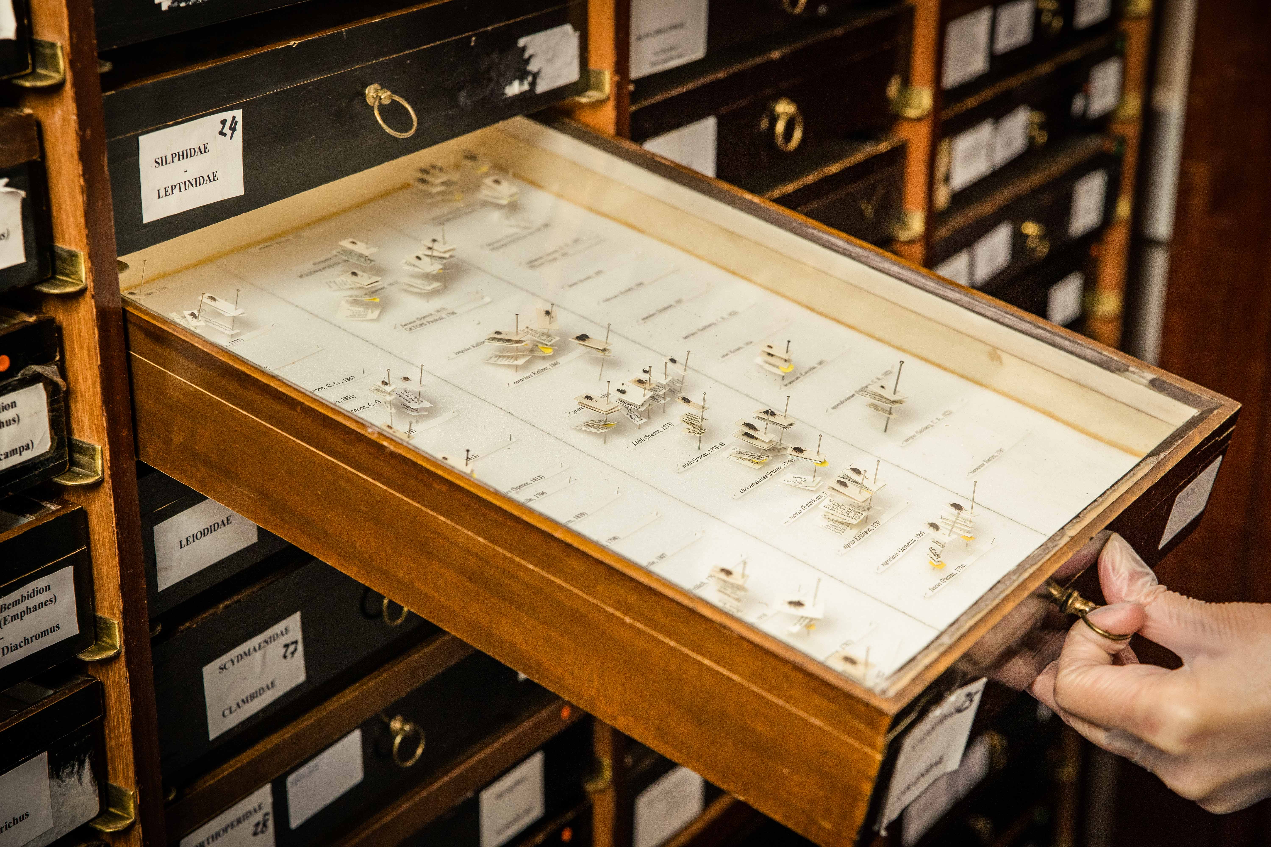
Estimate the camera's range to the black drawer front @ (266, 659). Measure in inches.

53.2

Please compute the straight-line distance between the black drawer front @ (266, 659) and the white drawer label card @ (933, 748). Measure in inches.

20.0

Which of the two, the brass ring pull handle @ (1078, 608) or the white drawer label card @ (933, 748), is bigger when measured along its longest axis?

white drawer label card

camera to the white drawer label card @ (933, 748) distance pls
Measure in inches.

39.7

